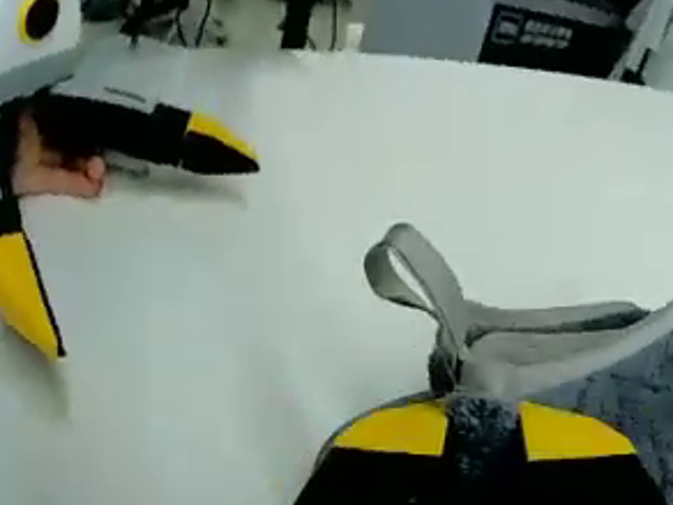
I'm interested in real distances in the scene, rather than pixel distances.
Now find how far point (432, 328) is from point (178, 229).
The actual distance between point (178, 229) and point (432, 328) is close to 14.4 centimetres.

How far are point (466, 40) and point (337, 109) from each other?
The estimated distance from point (337, 109) to point (466, 40) is 181.4 centimetres.

point (466, 40) vs point (572, 176), which is further away
Between point (466, 40) and point (572, 176), the object deeper in the scene is point (466, 40).

Point (432, 328) closer than 40 centimetres to the lens?
Yes

